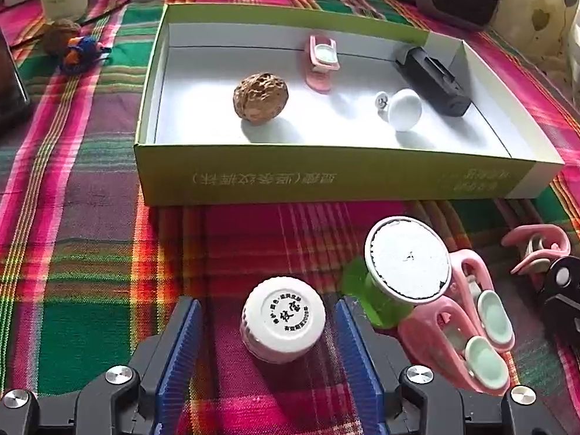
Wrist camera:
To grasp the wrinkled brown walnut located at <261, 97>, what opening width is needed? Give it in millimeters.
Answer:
30 millimeters
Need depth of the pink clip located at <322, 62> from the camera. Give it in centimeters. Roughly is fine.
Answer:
20 centimeters
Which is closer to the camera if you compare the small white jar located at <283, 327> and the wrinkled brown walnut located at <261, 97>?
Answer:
The small white jar
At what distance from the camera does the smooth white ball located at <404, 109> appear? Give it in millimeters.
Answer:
193 millimeters
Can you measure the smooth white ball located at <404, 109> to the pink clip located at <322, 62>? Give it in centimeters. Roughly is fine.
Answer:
6 centimeters
